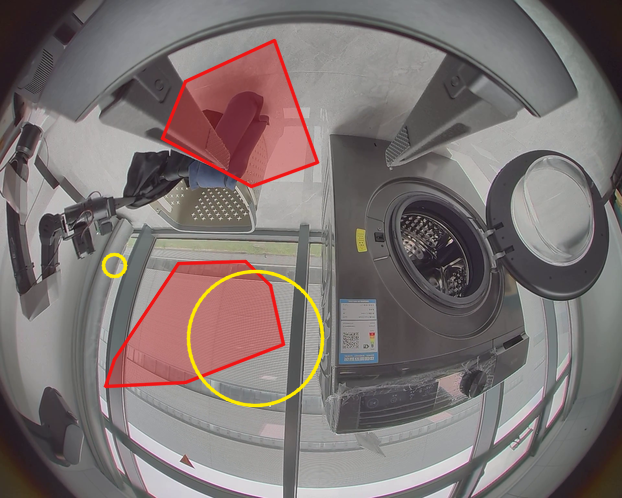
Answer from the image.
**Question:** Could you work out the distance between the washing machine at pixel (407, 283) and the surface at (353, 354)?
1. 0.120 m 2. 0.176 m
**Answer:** 2

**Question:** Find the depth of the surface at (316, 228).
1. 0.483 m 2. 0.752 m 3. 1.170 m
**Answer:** 3

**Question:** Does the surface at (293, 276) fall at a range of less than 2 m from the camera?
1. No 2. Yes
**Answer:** 2

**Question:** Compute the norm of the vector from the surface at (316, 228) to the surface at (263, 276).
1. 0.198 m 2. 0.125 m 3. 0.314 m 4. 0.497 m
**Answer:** 4

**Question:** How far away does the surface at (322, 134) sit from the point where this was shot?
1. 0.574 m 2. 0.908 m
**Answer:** 1

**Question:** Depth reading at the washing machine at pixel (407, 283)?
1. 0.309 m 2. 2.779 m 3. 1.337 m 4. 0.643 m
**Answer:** 1

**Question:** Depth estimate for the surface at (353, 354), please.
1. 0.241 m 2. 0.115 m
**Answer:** 1

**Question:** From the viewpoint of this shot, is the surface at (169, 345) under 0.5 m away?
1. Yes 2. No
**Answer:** 2

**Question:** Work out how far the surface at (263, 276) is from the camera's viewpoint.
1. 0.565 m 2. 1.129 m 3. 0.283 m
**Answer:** 2

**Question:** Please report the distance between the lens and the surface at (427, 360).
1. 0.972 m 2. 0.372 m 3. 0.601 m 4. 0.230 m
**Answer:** 4

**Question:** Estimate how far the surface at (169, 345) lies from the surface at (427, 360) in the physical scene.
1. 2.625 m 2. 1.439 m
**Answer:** 2

